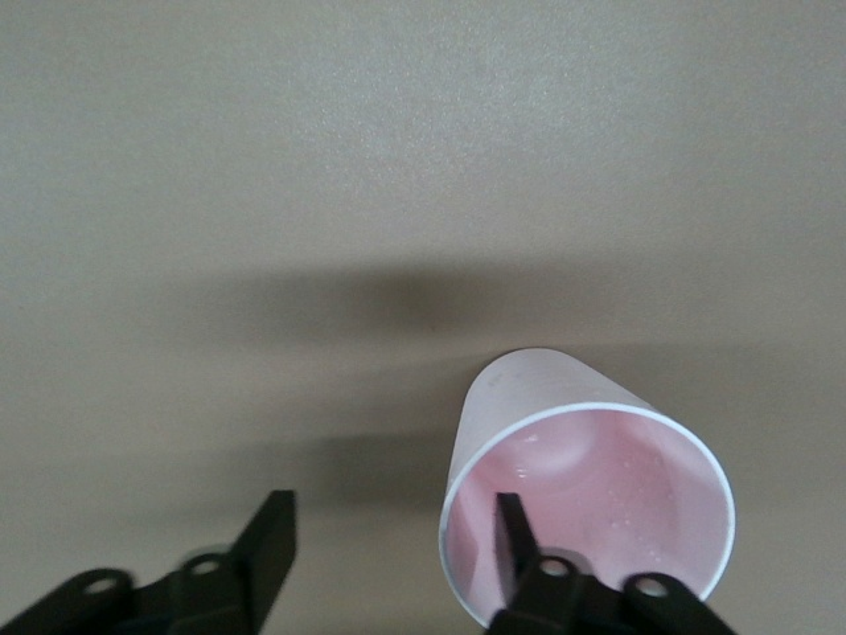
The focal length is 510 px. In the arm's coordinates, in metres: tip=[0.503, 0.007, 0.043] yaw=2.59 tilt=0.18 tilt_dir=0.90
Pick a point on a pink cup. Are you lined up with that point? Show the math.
Pink cup: at (583, 488)
Where the gripper would land: (405, 437)
Gap right in the image ≈ 0.069 m
Gap up in the image ≈ -0.011 m
Image right, in the arm's axes = (cos(yaw), sin(yaw)) = (cos(2.59), sin(2.59)) = (-0.852, 0.524)
Image up, in the arm's axes = (-sin(yaw), cos(yaw)) = (-0.524, -0.852)
Move = gap right · image right + gap up · image up = 0.069 · (-0.852, 0.524) + (-0.011) · (-0.524, -0.852) = (-0.053, 0.046) m
Goal = tip + move = (0.503, 0.007) + (-0.053, 0.046) = (0.450, 0.053) m
Distance to move = √((-0.053)² + 0.046²) = 0.070 m
Lined up (within 0.02 m)? 0.070 ≥ 0.02, so no
